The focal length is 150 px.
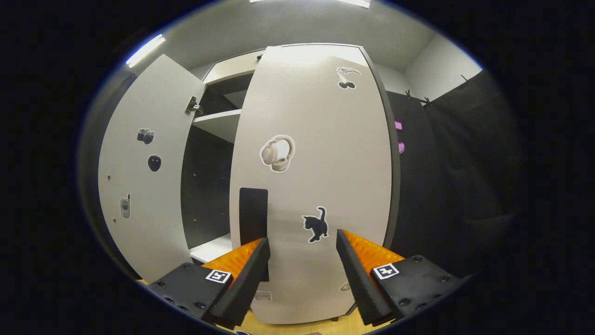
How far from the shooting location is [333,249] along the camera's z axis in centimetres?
20.5

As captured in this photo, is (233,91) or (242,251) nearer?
(242,251)

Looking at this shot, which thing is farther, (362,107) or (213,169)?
(213,169)

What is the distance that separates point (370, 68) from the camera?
26.2 centimetres

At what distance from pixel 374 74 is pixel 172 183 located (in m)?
0.612

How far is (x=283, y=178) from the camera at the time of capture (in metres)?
0.220

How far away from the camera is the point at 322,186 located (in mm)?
219

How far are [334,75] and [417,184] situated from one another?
892 mm

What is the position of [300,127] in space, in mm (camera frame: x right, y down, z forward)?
(3, -79, 230)

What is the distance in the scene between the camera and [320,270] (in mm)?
200

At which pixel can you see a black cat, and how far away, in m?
[316,224], 0.212 m

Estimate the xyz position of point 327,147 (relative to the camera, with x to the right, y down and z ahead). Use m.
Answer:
(0.046, -0.041, 0.227)

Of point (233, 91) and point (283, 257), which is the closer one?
point (283, 257)

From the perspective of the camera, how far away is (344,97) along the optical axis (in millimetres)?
240

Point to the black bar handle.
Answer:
(253, 216)

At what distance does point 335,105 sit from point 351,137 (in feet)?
0.239

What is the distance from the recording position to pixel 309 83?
0.243 m

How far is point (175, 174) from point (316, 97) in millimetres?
407

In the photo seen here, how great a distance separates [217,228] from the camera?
1.689 feet
